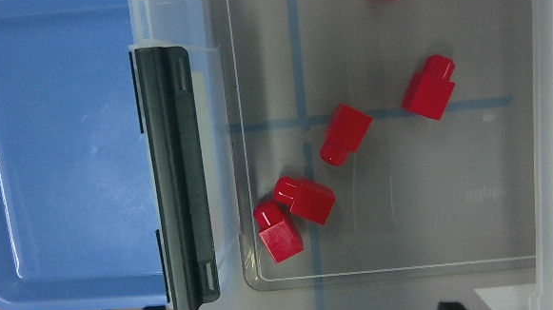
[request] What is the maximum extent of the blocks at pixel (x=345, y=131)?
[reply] 5.8cm
